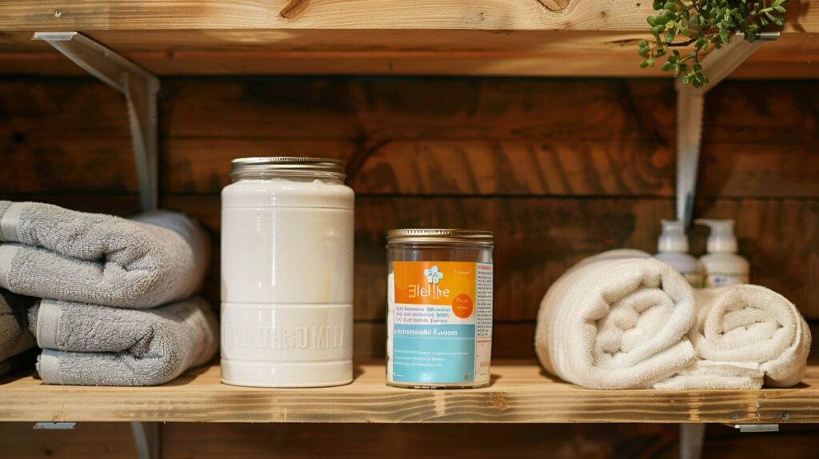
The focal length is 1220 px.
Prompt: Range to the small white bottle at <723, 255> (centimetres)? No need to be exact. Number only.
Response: 134

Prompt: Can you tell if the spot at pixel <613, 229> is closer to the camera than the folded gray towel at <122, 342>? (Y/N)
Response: N

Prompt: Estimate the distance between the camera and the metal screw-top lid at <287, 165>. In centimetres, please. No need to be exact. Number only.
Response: 118

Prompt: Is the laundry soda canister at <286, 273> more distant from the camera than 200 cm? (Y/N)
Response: N

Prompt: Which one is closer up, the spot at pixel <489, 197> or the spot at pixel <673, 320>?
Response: spot at pixel <673, 320>

